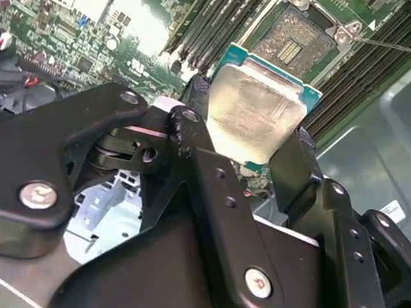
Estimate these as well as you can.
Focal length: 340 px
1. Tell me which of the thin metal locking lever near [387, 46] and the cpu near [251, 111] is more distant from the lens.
the thin metal locking lever
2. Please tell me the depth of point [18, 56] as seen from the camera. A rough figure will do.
29 centimetres
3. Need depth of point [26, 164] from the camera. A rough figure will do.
7 centimetres
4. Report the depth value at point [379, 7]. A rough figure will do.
24 centimetres
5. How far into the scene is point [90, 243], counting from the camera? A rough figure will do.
31 centimetres
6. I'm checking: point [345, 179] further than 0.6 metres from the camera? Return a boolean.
false
